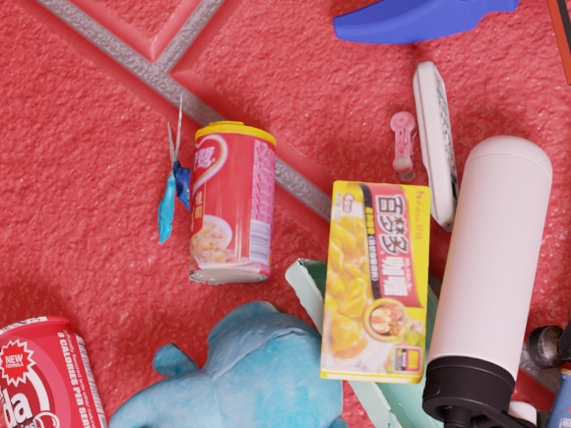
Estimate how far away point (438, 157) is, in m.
0.716
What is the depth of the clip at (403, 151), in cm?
74.1
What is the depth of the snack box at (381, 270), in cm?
67.3
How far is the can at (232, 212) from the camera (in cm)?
74.4
